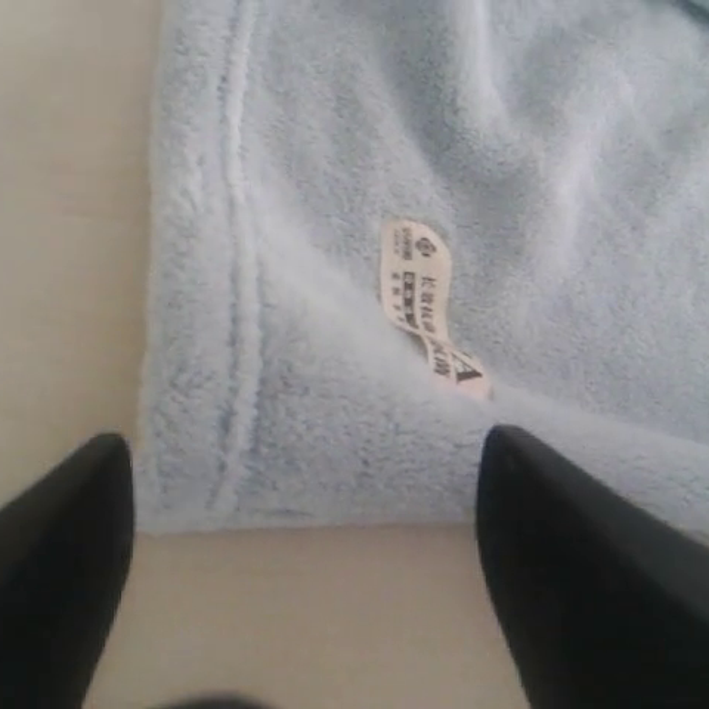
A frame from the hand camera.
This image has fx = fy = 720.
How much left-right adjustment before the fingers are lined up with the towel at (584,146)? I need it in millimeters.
About 83 millimeters to the right, I think.
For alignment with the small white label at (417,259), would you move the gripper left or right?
Right.
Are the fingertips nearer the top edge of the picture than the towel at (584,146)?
No.
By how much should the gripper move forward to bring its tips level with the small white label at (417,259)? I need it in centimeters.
Approximately 9.0 centimeters.
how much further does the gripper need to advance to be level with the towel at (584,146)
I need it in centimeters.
About 12.8 centimeters, forward only.
